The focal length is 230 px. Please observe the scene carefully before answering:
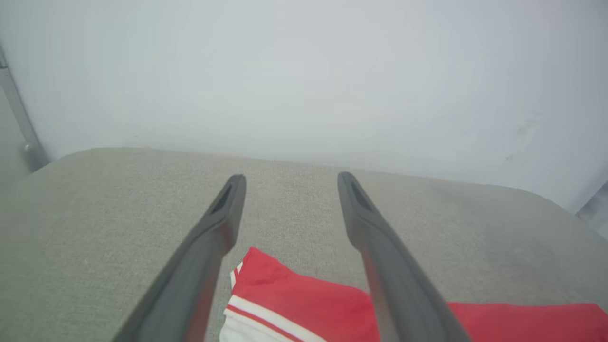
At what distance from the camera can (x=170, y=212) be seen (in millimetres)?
310

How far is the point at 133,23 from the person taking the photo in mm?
506

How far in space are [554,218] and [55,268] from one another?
32.17 inches

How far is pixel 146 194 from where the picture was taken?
33.4 cm

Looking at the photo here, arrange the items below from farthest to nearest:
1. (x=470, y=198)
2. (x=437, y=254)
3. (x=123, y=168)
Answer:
(x=470, y=198) > (x=123, y=168) > (x=437, y=254)

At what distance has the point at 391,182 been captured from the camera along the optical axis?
18.66 inches

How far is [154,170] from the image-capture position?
393 millimetres

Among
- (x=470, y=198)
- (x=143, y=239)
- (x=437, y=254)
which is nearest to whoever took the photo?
(x=143, y=239)

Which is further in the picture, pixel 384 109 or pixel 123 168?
pixel 384 109

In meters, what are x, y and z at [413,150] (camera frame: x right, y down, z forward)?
(0.336, -0.035, 0.703)

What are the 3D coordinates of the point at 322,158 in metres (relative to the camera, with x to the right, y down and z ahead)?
(0.060, -0.011, 0.696)

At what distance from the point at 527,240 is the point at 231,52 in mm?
693

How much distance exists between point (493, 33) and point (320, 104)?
0.465m

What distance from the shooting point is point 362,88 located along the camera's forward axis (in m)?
0.604

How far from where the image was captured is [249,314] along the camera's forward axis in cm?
21.5

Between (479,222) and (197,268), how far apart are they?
48.0 cm

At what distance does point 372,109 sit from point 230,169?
1.352ft

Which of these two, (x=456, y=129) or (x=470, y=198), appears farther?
(x=456, y=129)

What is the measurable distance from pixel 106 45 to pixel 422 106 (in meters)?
0.799

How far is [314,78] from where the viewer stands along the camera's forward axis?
0.587 metres

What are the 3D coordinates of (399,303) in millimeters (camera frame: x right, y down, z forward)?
(23, 34, 56)

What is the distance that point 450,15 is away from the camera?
53.9 centimetres

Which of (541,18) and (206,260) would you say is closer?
(206,260)
